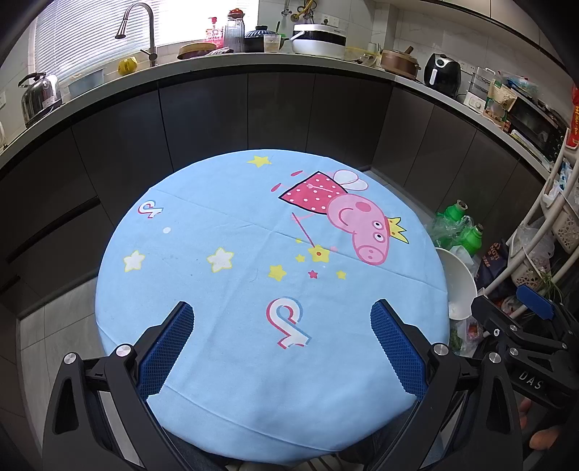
real distance the cluttered counter at (253, 69) to the white bin at (463, 286): 989 mm.
the light blue cartoon-pig cloth at (235, 225) depth (from camera): 333 mm.
viewer distance to the cluttered counter at (253, 69): 650 mm.
depth reading for the white bin at (463, 286): 424 mm.
the spot at pixel (146, 117) distance to camera: 563 mm.
the spot at pixel (172, 336) z-depth: 87 mm.
camera range to the spot at pixel (134, 258): 276 mm.
depth to the spot at pixel (171, 351): 84 mm.
